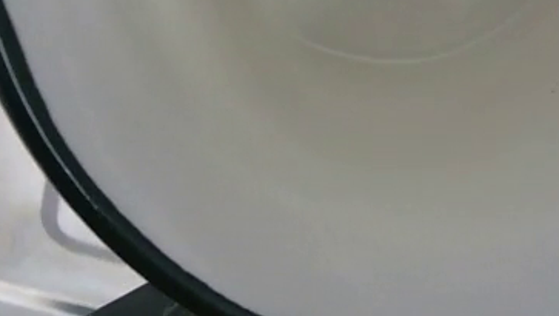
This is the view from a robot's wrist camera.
Measured from the camera, the spot at pixel (x=342, y=3) is 5.2 inches away.
The camera sees the spot at pixel (x=88, y=122) at a depth of 2.8 inches.
Measured from the camera, the closer of the spot at pixel (x=475, y=47) and the spot at pixel (x=194, y=272) is the spot at pixel (x=194, y=272).
Comparing the spot at pixel (x=45, y=111) with the spot at pixel (x=436, y=14), the object at greater depth is the spot at pixel (x=436, y=14).
Between the spot at pixel (x=45, y=111) and the spot at pixel (x=444, y=50), the distance is 3.4 inches.
The spot at pixel (x=444, y=50) has a depth from the camera of 5.1 inches.
The spot at pixel (x=436, y=14) lies at a distance from the spot at pixel (x=342, y=3) of about 0.7 inches.
